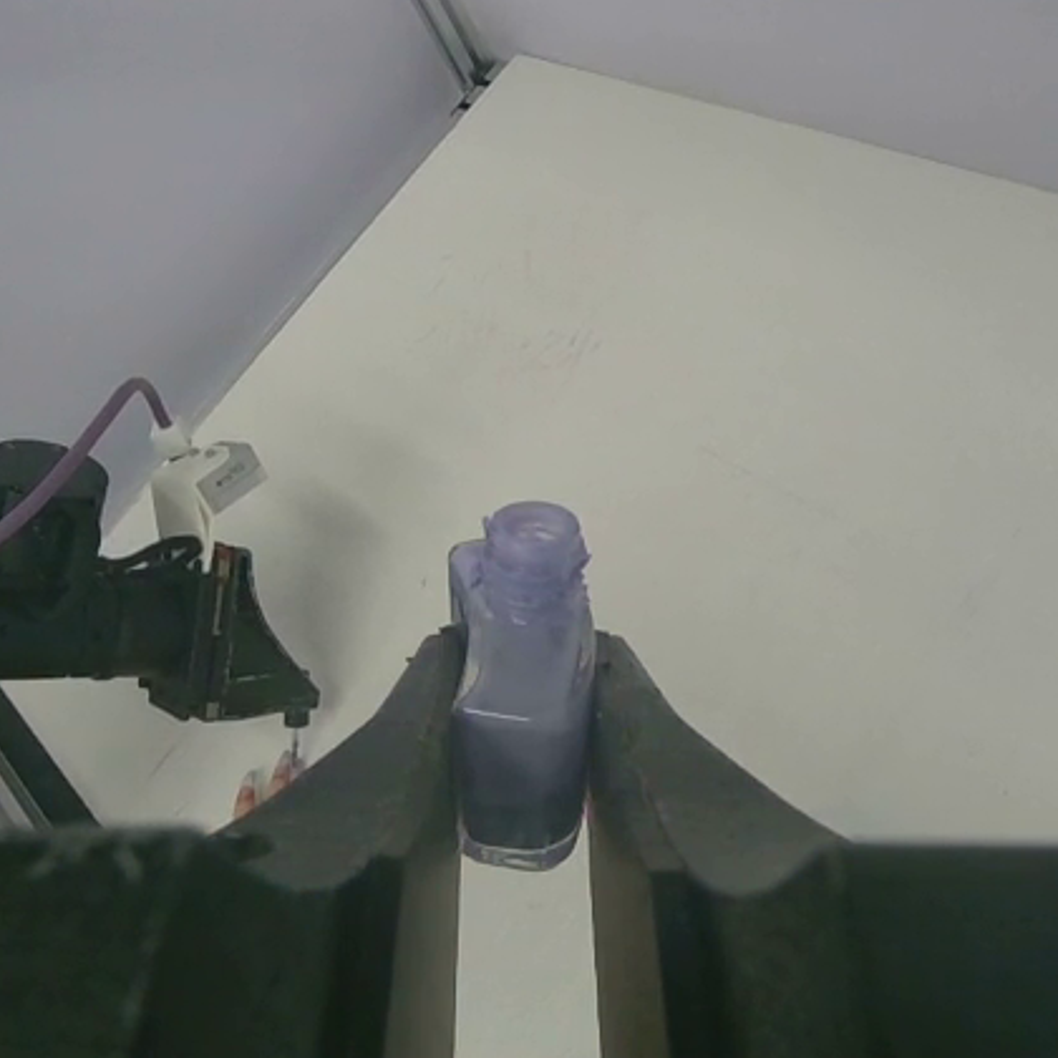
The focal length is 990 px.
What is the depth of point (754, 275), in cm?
67.3
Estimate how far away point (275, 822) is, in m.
0.078
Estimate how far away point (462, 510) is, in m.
0.682
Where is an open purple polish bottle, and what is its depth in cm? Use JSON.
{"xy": [525, 704], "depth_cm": 11.8}
